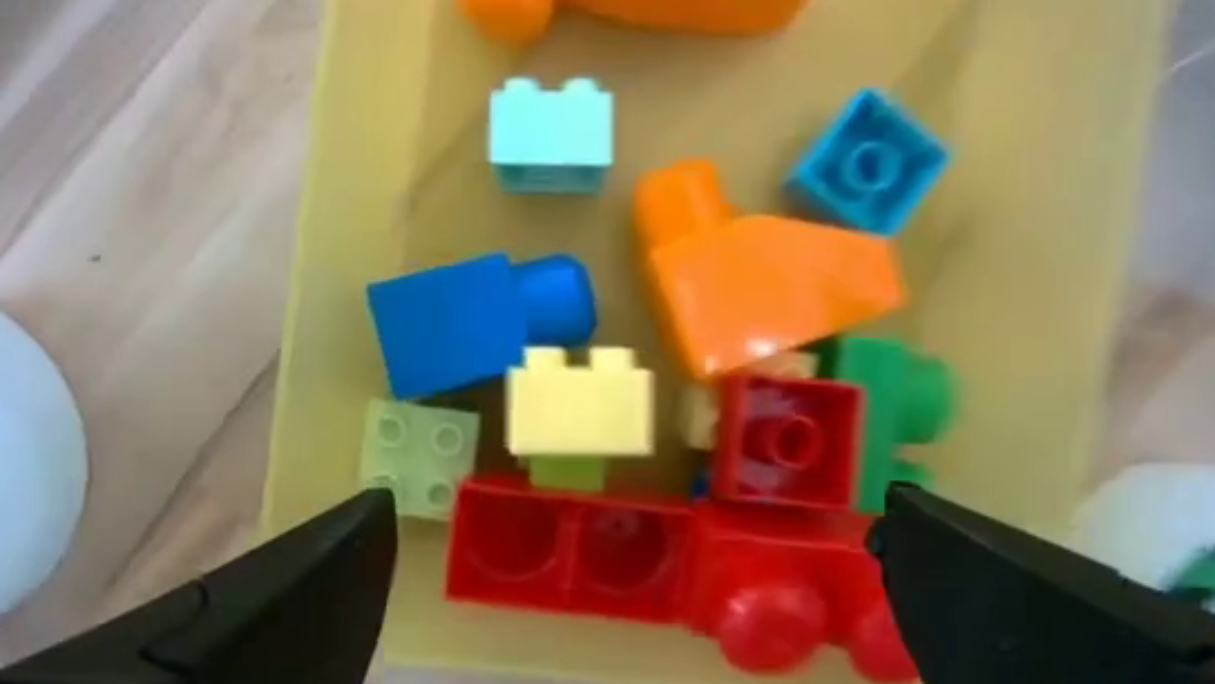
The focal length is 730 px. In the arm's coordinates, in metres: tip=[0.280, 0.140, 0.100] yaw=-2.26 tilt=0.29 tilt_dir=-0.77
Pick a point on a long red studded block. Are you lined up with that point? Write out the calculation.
Long red studded block: at (619, 559)
Going straight down, the gripper lands at: (608, 458)
Offset right in the picture ≈ 0.005 m
Offset up in the picture ≈ -0.033 m
Picture right, in the arm's axes = (cos(yaw), sin(yaw)) = (cos(-2.26), sin(-2.26)) = (-0.636, -0.772)
Picture up, in the arm's axes = (-sin(yaw), cos(yaw)) = (0.772, -0.636)
Move = offset right × picture right + offset up × picture up = 0.005 × (-0.636, -0.772) + (-0.033) × (0.772, -0.636) = (-0.029, 0.017) m
Goal = tip + move = (0.280, 0.140) + (-0.029, 0.017) = (0.251, 0.157) m
Distance to move = √((-0.029)² + 0.017²) = 0.034 m
Lined up (within 0.02 m)? 0.034 ≥ 0.02, so no
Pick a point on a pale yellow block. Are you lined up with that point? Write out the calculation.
Pale yellow block: at (584, 401)
Going straight down, the gripper lands at: (608, 458)
Offset right in the picture ≈ -0.005 m
Offset up in the picture ≈ 0.013 m
Picture right, in the arm's axes = (cos(yaw), sin(yaw)) = (cos(-2.26), sin(-2.26)) = (-0.636, -0.772)
Picture up, in the arm's axes = (-sin(yaw), cos(yaw)) = (0.772, -0.636)
Move = offset right × picture right + offset up × picture up = -0.005 × (-0.636, -0.772) + 0.013 × (0.772, -0.636) = (0.013, -0.004) m
Goal = tip + move = (0.280, 0.140) + (0.013, -0.004) = (0.293, 0.136) m
Distance to move = √(0.013² + (-0.004)²) = 0.014 m
Lined up (within 0.02 m)? 0.014 < 0.02, so yes
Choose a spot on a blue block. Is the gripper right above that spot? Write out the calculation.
Blue block: at (463, 325)
Going straight down, the gripper lands at: (608, 458)
Offset right in the picture ≈ -0.037 m
Offset up in the picture ≈ 0.032 m
Picture right, in the arm's axes = (cos(yaw), sin(yaw)) = (cos(-2.26), sin(-2.26)) = (-0.636, -0.772)
Picture up, in the arm's axes = (-sin(yaw), cos(yaw)) = (0.772, -0.636)
Move = offset right × picture right + offset up × picture up = -0.037 × (-0.636, -0.772) + 0.032 × (0.772, -0.636) = (0.048, 0.008) m
Goal = tip + move = (0.280, 0.140) + (0.048, 0.008) = (0.328, 0.148) m
Distance to move = √(0.048² + 0.008²) = 0.049 m
Lined up (within 0.02 m)? 0.049 ≥ 0.02, so no
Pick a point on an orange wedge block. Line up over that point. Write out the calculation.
Orange wedge block: at (764, 282)
Going straight down, the gripper lands at: (608, 458)
Offset right in the picture ≈ 0.045 m
Offset up in the picture ≈ 0.043 m
Picture right, in the arm's axes = (cos(yaw), sin(yaw)) = (cos(-2.26), sin(-2.26)) = (-0.636, -0.772)
Picture up, in the arm's axes = (-sin(yaw), cos(yaw)) = (0.772, -0.636)
Move = offset right × picture right + offset up × picture up = 0.045 × (-0.636, -0.772) + 0.043 × (0.772, -0.636) = (0.005, -0.062) m
Goal = tip + move = (0.280, 0.140) + (0.005, -0.062) = (0.285, 0.078) m
Distance to move = √(0.005² + (-0.062)²) = 0.062 m
Already lined up (within 0.02 m)? 0.062 ≥ 0.02, so no
